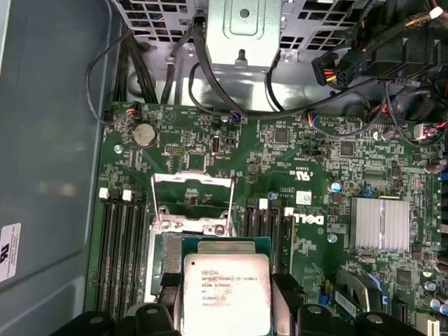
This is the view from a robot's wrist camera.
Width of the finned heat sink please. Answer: 5cm
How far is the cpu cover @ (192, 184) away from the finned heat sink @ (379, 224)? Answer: 16cm
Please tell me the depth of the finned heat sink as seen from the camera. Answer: 25cm
